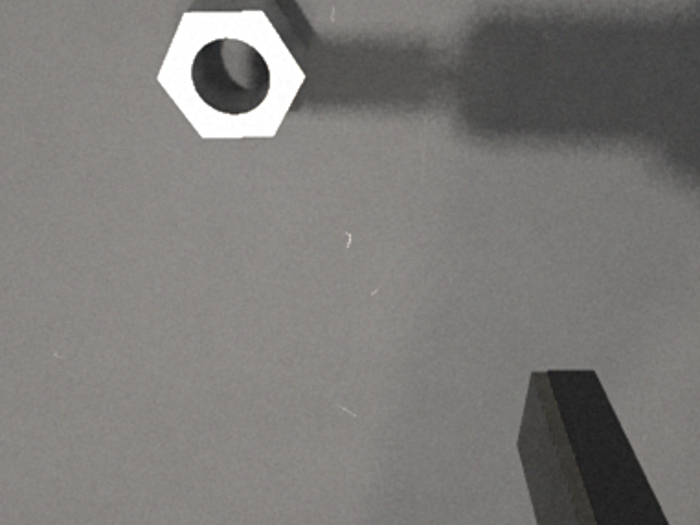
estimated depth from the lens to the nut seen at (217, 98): 24.7cm
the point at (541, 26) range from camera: 24.4cm
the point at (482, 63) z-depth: 25.1cm
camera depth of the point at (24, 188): 28.1cm
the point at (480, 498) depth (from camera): 37.1cm
